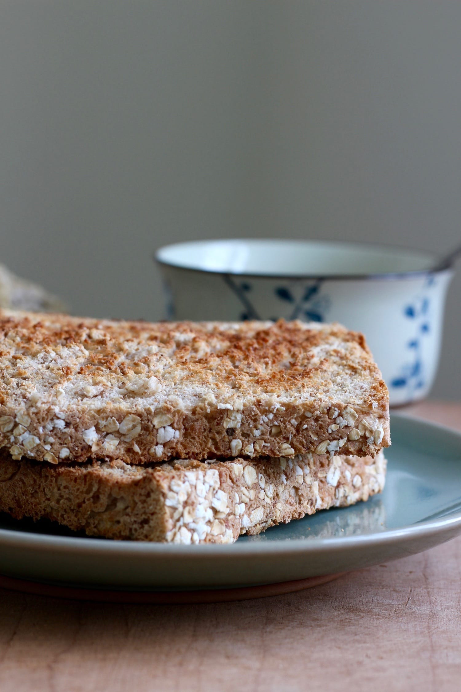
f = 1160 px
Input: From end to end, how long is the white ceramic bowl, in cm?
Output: At full length, the white ceramic bowl measures close to 12.0 cm.
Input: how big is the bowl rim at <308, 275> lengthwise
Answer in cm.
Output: In real life, the bowl rim at <308, 275> is about 11.8 cm long.
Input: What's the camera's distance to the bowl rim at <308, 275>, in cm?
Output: The z-distance from the camera to the bowl rim at <308, 275> is 45.1 cm.
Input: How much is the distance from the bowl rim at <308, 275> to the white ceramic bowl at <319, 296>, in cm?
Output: The real-world distance between the bowl rim at <308, 275> and the white ceramic bowl at <319, 296> is approximately 1.1 cm.
